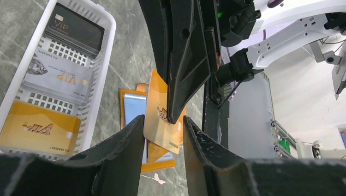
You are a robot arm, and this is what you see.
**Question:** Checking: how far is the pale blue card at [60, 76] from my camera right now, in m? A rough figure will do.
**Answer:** 0.29

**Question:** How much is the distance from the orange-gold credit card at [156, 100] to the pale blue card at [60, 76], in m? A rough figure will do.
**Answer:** 0.20

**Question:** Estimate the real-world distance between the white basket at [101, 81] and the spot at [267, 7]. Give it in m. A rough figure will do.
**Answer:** 0.28

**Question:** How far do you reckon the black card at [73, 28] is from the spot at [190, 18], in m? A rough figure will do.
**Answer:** 0.24

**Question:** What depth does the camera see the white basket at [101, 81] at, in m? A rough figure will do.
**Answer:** 0.31

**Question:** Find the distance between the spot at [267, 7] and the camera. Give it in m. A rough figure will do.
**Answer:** 0.30

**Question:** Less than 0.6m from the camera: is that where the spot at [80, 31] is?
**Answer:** yep

